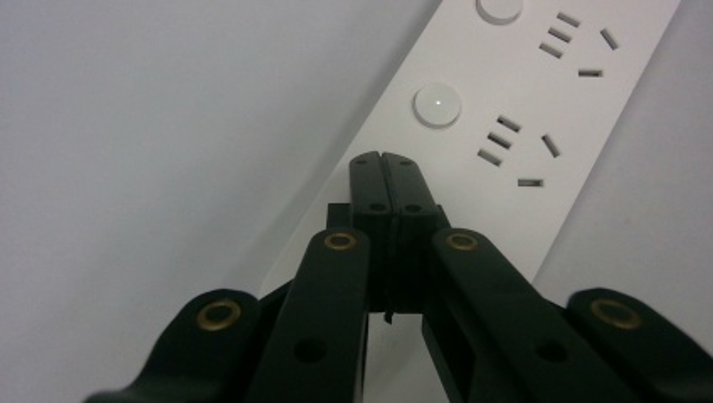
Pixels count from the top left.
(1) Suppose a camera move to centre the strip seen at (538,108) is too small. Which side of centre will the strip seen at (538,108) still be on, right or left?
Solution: right
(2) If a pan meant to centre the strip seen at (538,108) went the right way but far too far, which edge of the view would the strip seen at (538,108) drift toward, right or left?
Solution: left
